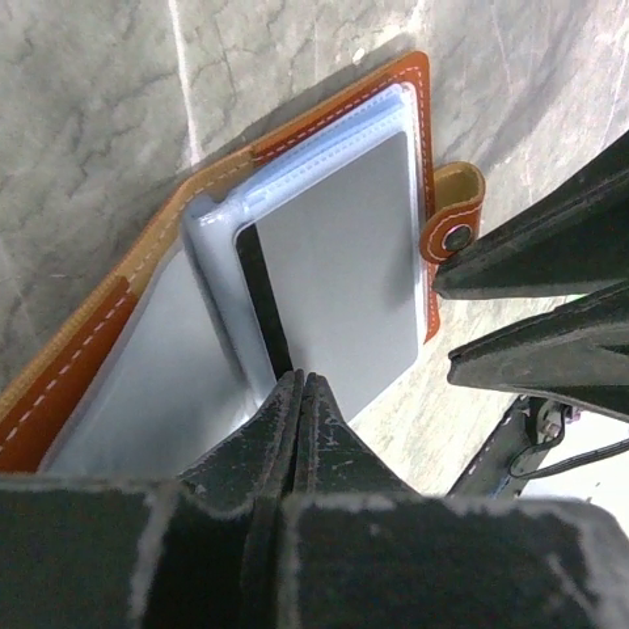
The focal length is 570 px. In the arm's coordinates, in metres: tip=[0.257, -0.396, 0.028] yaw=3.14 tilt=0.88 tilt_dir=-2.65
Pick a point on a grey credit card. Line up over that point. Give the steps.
Grey credit card: pixel (340, 282)
Going straight down, the gripper lands at: (268, 362)
Offset right in the image: about 0.015 m
Offset up in the image: about 0.024 m
Image right, in the arm's axes = (cos(yaw), sin(yaw)) = (cos(3.14), sin(3.14)) = (-1.000, 0.002)
Image up, in the arm's axes = (-sin(yaw), cos(yaw)) = (-0.002, -1.000)
Move = offset right * image right + offset up * image up = 0.015 * (-1.000, 0.002) + 0.024 * (-0.002, -1.000) = (-0.015, -0.024) m
Target = tip + move = (0.257, -0.396) + (-0.015, -0.024) = (0.242, -0.420) m
Distance to move = sqrt((-0.015)^2 + (-0.024)^2) = 0.028 m
Already lined up (within 0.02 m)? 0.028 >= 0.02, so no
